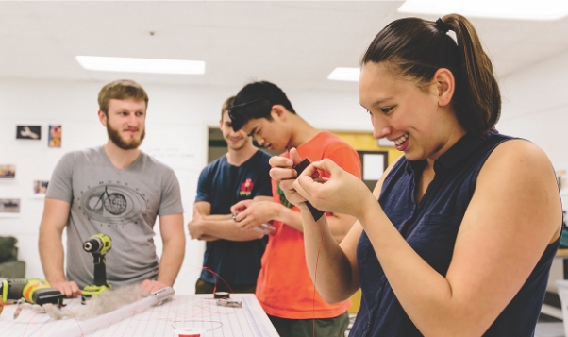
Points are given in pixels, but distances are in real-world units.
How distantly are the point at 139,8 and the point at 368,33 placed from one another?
169cm

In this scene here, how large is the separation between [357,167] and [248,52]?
2528 mm

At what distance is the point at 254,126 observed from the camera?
1.92 m

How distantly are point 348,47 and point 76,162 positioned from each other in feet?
8.35

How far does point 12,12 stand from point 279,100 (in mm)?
2345

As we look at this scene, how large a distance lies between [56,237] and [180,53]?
2.49 metres

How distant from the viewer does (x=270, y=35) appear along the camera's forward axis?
349cm

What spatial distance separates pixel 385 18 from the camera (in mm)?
3131

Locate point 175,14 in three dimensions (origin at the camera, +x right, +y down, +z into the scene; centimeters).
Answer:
(-75, -107, 310)

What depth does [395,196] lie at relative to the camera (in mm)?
969

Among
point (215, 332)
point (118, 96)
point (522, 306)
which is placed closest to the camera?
point (522, 306)

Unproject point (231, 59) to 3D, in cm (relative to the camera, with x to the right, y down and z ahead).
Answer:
(-49, -101, 414)

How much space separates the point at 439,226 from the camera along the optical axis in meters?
0.77

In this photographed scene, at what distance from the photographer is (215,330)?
121cm

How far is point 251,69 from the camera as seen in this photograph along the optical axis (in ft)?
14.5

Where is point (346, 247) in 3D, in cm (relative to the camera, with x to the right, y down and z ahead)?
(15, 19, 109)

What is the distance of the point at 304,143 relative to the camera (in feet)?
6.01

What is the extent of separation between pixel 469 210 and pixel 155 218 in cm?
158

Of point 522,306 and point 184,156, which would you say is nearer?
point 522,306

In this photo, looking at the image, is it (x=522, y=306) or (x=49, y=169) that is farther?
(x=49, y=169)

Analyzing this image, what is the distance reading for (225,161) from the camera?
253 cm

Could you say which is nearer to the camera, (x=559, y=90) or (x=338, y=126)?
(x=559, y=90)

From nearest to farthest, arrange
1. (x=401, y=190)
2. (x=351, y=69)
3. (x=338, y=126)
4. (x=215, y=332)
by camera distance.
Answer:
(x=401, y=190), (x=215, y=332), (x=351, y=69), (x=338, y=126)
